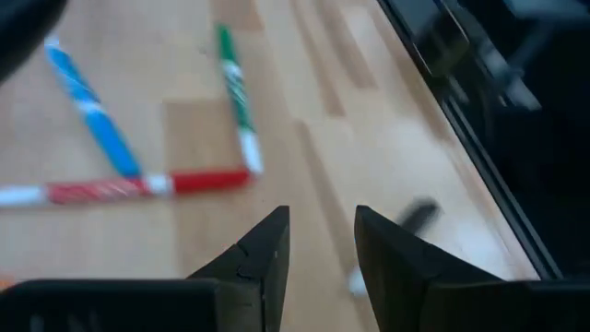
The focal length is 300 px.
The horizontal offset in the image from the tool tip to the blue marker at <101, 125> is 12.7 centimeters left.
To face the green marker at <228, 59> head-on, the hand should translate 6.3 centimeters left and 5.6 centimeters up.
The camera is separated from the green marker at <228, 59> by 22.7 centimeters.
In end-effector coordinates, the vertical delta from the gripper's pointing axis to the blue marker at <101, 125> is 1.9 centimeters up.
Moving straight along its axis, the tool tip reaches the level of the blue marker at <101, 125> after 7.8 centimeters.
